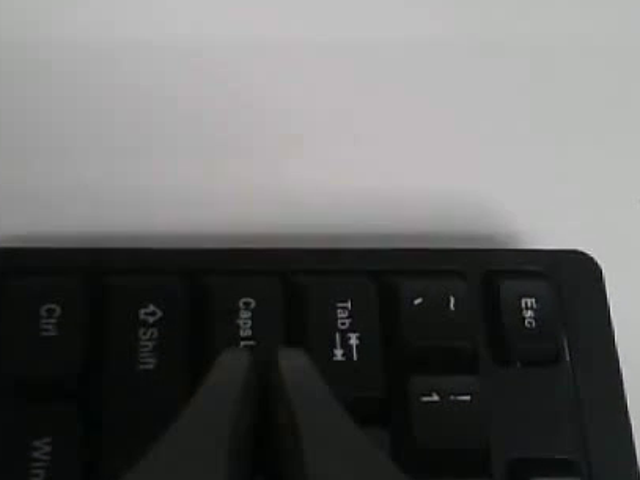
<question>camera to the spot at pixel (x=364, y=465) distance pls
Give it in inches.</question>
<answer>3.2 in</answer>
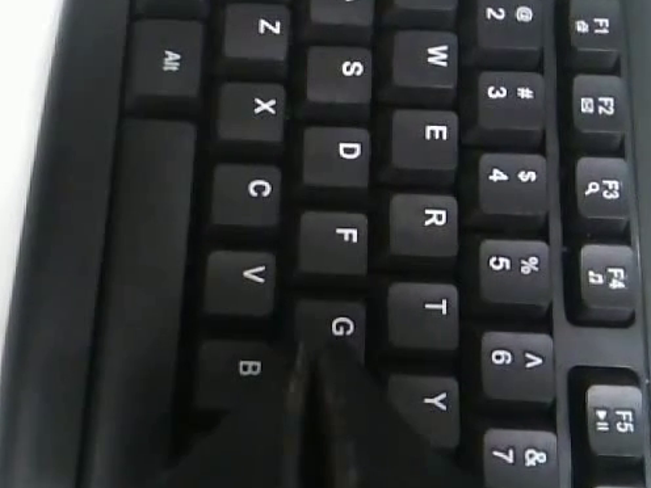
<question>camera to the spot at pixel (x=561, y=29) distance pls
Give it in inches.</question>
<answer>5.9 in</answer>
